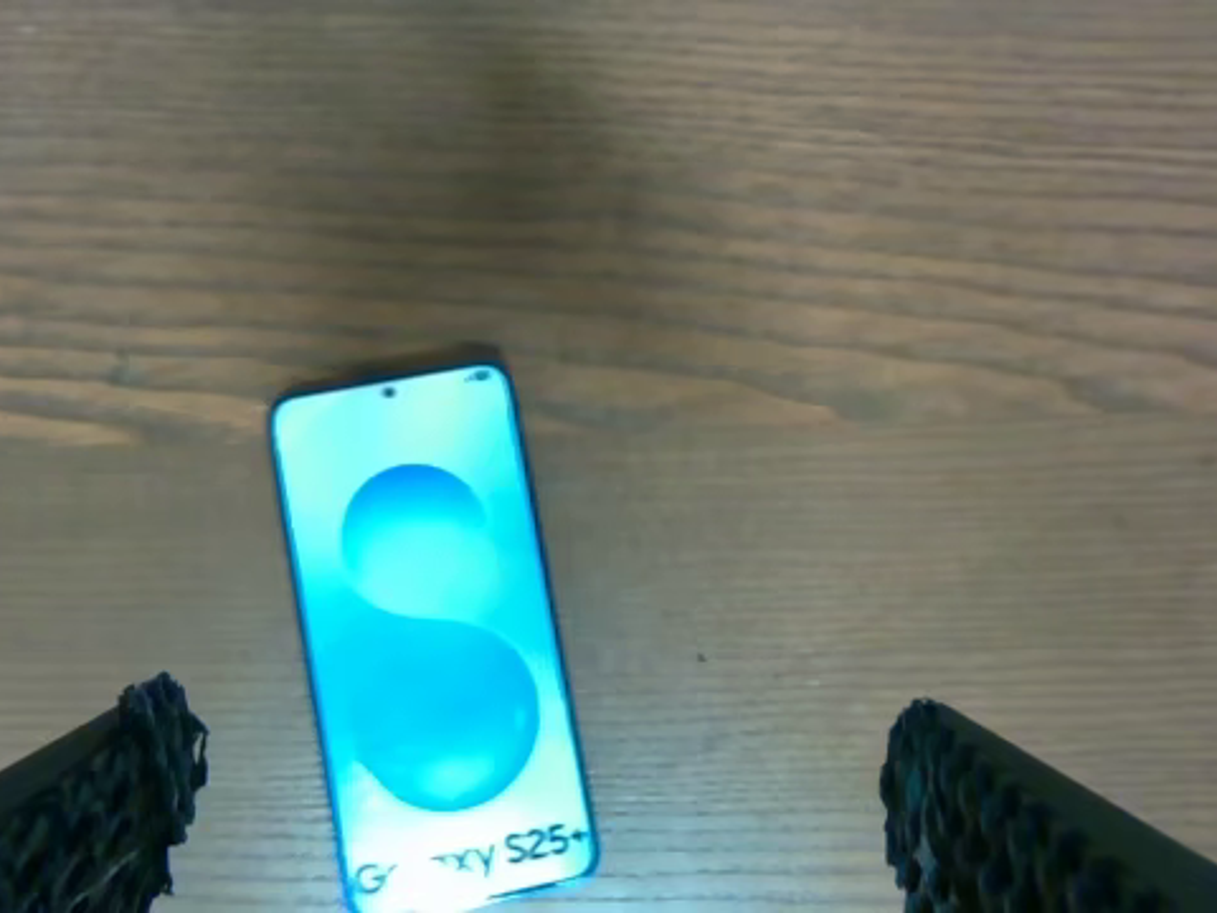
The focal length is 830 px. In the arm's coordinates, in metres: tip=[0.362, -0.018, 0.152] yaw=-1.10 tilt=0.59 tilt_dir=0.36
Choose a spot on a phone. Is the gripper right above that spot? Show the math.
Phone: pixel (396, 442)
Going straight down, the gripper lands at: (499, 636)
Offset right in the image: about -0.031 m
Offset up in the image: about 0.057 m
Image right, in the arm's axes = (cos(yaw), sin(yaw)) = (cos(-1.10), sin(-1.10)) = (0.454, -0.891)
Image up, in the arm's axes = (-sin(yaw), cos(yaw)) = (0.891, 0.454)
Move = offset right * image right + offset up * image up = -0.031 * (0.454, -0.891) + 0.057 * (0.891, 0.454) = (0.037, 0.053) m
Goal = tip + move = (0.362, -0.018) + (0.037, 0.053) = (0.399, 0.035) m
Length of the move = sqrt(0.037^2 + 0.053^2) = 0.065 m
Lined up (within 0.02 m)? 0.065 >= 0.02, so no
